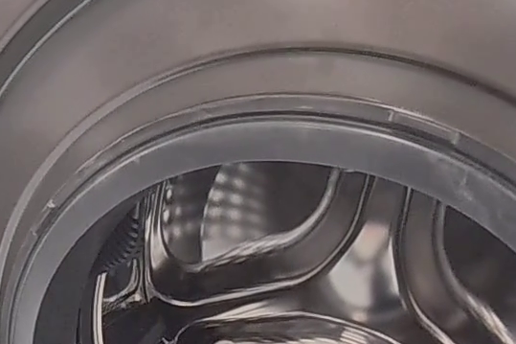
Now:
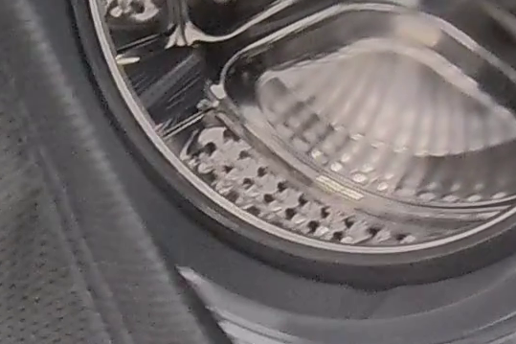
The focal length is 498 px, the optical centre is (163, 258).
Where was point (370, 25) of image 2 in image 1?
[329, 330]
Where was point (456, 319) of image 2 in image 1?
out of view
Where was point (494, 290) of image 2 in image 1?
out of view
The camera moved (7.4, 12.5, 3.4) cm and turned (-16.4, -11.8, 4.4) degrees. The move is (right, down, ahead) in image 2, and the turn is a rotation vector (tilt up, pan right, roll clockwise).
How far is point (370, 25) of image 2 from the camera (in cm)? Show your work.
Same point in image 1: (329, 330)
Lens distortion: too large to triangulate
Depth ≈ 41.1 cm
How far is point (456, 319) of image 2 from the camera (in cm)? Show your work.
Same point in image 1: out of view, so can't triangulate
Depth ≈ 18.7 cm
